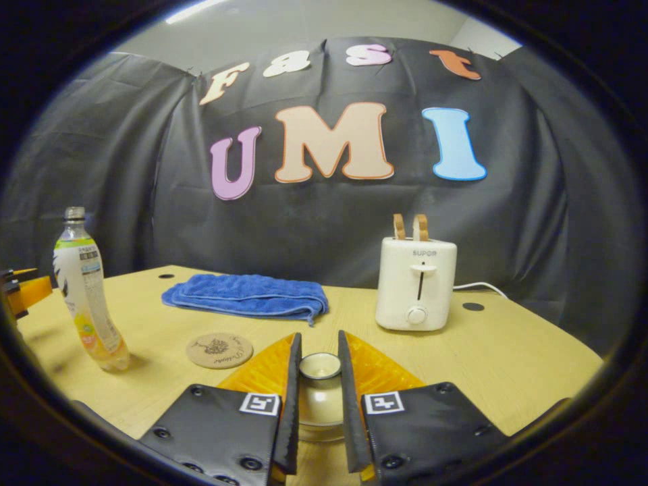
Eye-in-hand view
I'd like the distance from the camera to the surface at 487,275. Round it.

52 centimeters

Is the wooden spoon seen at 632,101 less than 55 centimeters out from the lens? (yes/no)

Not in view

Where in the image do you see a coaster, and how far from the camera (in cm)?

219,350, 25 centimeters

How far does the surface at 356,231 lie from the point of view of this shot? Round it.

69 centimeters

